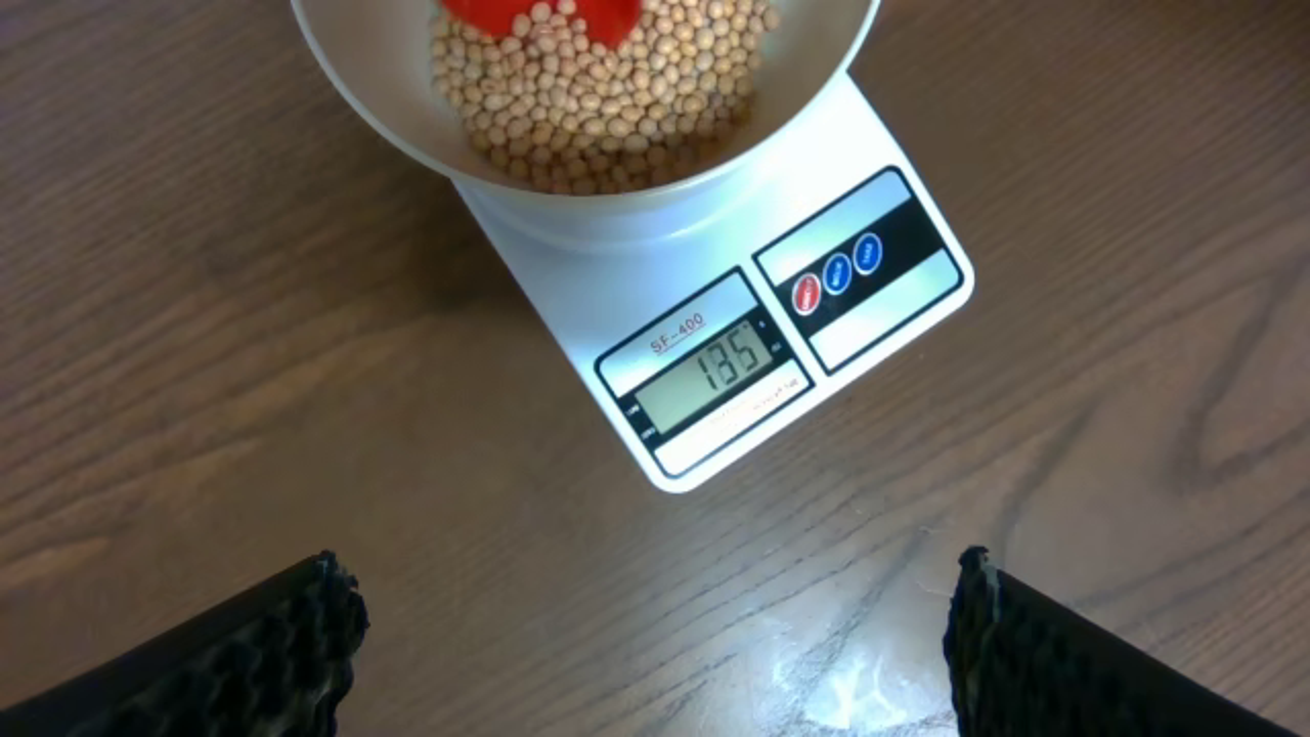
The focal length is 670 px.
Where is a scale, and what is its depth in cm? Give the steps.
Location: (721, 320)
Opposite edges: (562, 346), (887, 132)
Size in the image = sqrt((887 - 562)^2 + (346 - 132)^2) = 389 px
Actual size ≈ 15.0 cm
Depth = focal length * actual size / size in the image = 670 * 15.0 / 389 = 25.8 cm
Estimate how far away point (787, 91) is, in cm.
20.7
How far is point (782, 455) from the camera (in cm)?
26.9
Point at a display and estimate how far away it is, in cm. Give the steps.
Location: (711, 371)
Opposite edges: (647, 415), (761, 339)
Size in the image = sqrt((761 - 647)^2 + (415 - 339)^2) = 137 px
Actual size ≈ 5.2 cm
Depth = focal length * actual size / size in the image = 670 * 5.2 / 137 = 25.4 cm
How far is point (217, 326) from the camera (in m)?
0.271
